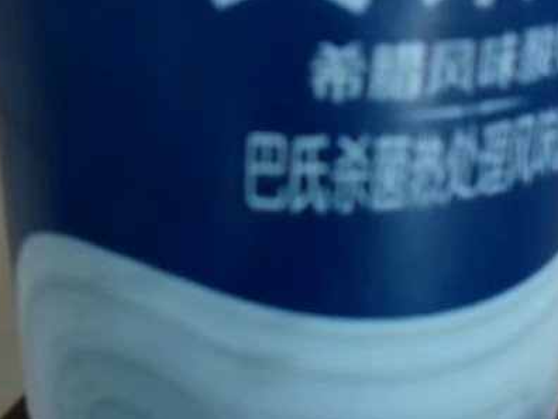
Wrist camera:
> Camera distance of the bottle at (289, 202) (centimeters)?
6.1 cm
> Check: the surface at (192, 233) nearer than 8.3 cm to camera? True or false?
True
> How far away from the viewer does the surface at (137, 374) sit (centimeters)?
6.8 cm
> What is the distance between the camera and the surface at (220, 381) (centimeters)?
6.5 cm
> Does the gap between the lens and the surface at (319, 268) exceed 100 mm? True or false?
False
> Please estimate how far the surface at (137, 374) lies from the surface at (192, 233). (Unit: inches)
0.5 in
